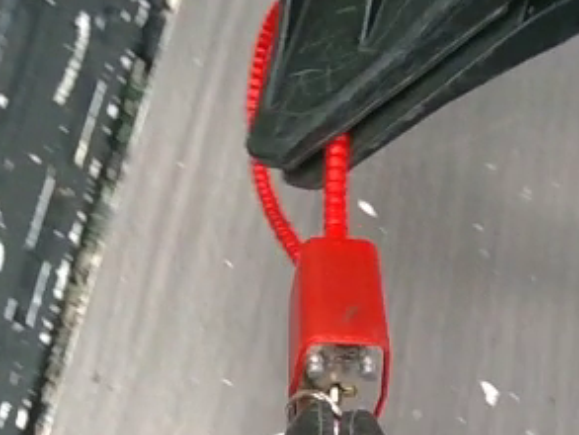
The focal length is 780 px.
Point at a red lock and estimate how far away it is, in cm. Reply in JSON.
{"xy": [338, 331], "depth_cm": 14.5}
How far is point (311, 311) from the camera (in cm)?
14.9
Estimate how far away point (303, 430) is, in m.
0.129
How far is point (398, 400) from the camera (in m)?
0.359
